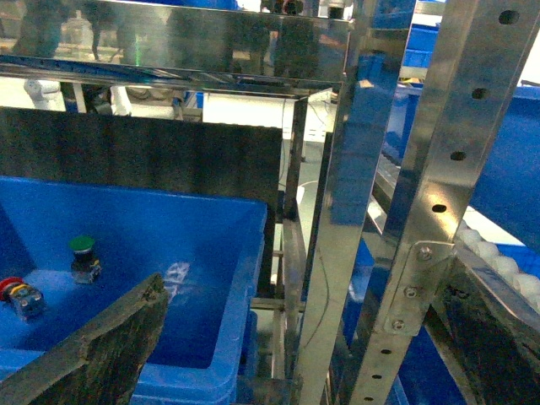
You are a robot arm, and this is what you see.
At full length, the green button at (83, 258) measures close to 3.2 inches.
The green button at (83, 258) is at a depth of 21.4 inches.
